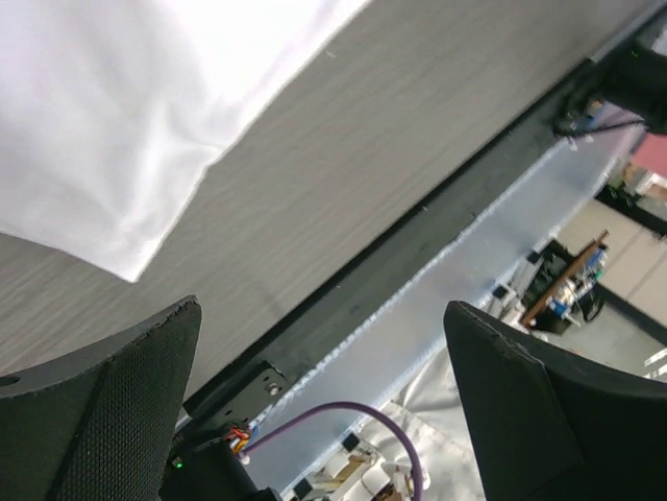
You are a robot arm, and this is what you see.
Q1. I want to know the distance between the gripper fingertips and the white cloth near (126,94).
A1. 100 millimetres.

